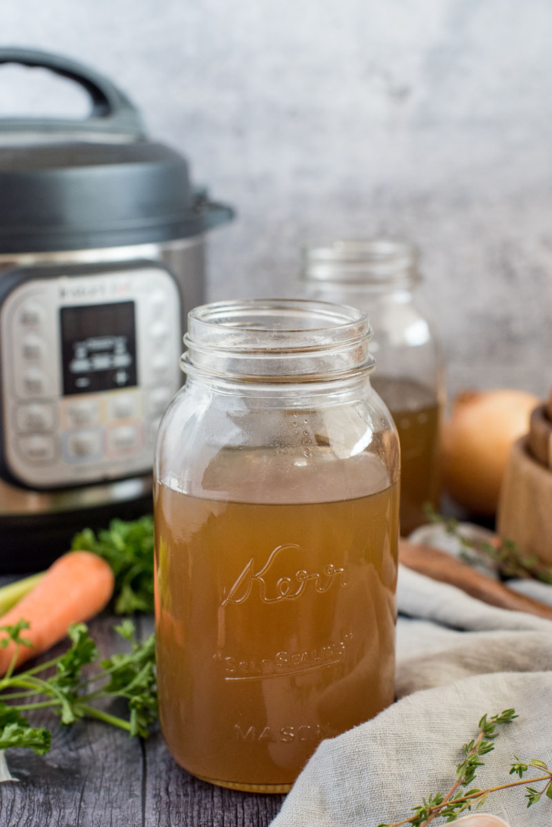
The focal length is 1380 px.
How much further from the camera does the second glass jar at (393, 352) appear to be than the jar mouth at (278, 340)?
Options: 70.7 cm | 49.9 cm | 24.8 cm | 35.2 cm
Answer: 24.8 cm
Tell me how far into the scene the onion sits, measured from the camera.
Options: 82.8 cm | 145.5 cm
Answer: 82.8 cm
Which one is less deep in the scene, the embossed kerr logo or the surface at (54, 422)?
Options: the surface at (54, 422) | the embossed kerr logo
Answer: the embossed kerr logo
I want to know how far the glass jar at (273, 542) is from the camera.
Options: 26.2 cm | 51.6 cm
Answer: 51.6 cm
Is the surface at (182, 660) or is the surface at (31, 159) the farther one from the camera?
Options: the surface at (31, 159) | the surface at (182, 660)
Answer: the surface at (31, 159)
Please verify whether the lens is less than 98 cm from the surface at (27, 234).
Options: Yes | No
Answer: Yes
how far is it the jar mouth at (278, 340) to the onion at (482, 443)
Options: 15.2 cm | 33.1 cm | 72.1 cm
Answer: 33.1 cm
